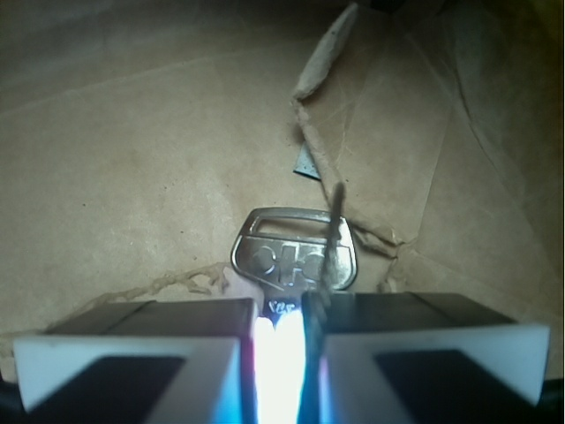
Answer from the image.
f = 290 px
Operator: What distance is the silver keys near [295, 253] from the camera at?
Robot: 0.071 meters
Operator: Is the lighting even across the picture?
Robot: No, there is a very bright glare at the bottom centre while the upper corners are dark.
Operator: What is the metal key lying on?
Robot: A torn brown cardboard-like surface
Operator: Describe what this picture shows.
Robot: A silver metal key lies on a worn, torn brown cardboard-like surface, with the two jaws of a gripper in front of it at the bottom of the view.
